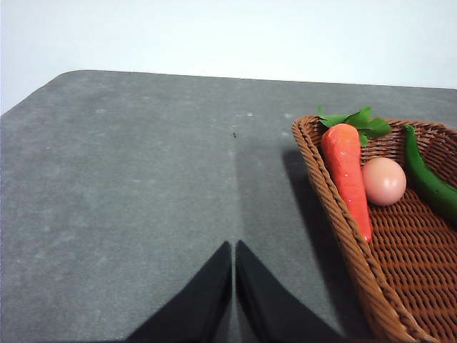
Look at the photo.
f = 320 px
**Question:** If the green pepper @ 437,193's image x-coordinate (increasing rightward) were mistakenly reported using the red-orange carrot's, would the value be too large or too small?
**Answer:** too small

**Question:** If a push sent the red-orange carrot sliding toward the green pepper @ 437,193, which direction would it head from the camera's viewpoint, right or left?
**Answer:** right

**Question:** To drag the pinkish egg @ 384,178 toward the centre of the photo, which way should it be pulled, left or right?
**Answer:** left

